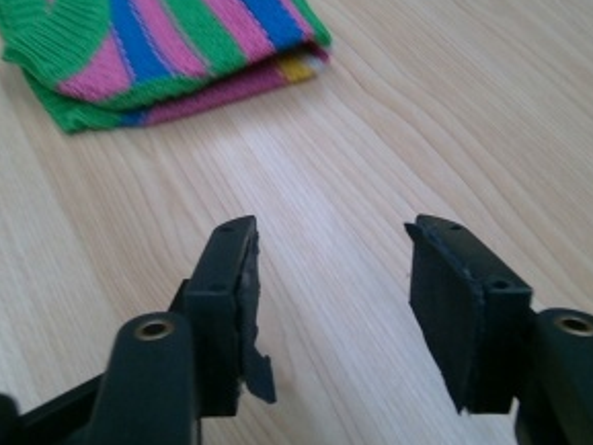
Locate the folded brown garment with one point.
I can't find the folded brown garment in this picture.
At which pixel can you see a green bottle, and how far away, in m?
I don't see the green bottle anywhere in the frame.
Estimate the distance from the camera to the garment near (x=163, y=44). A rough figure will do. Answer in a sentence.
From where the picture was taken, the garment near (x=163, y=44) is about 0.19 meters away.
